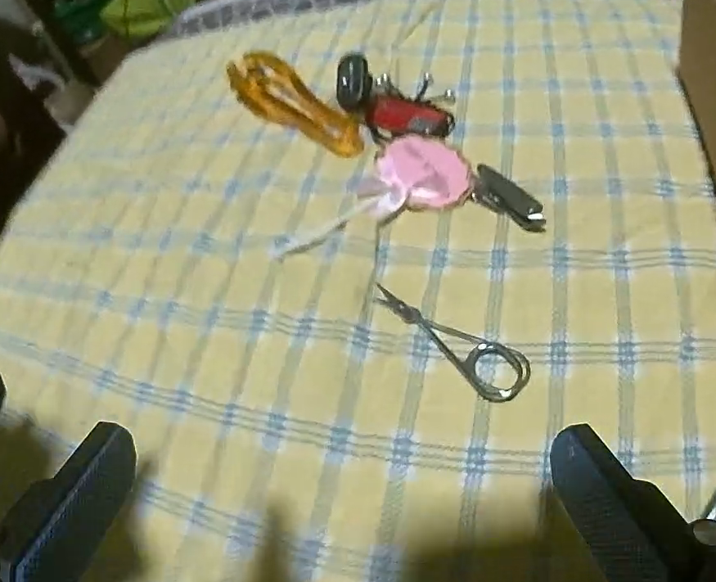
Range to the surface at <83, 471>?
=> 8.1 centimeters.
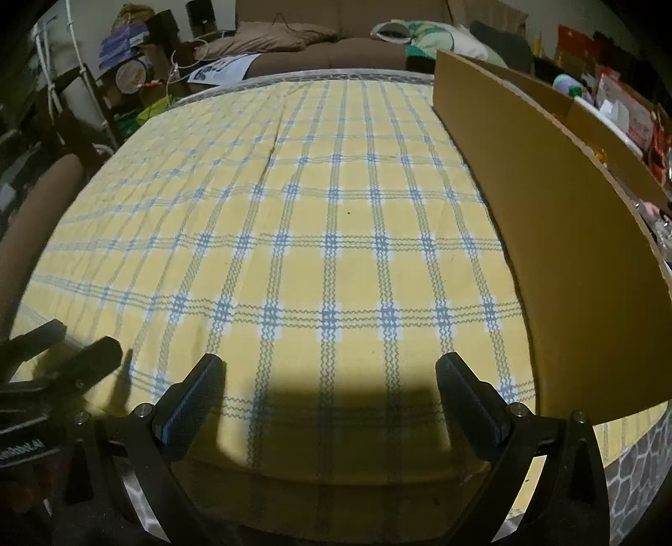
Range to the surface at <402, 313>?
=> 12.2 centimeters.
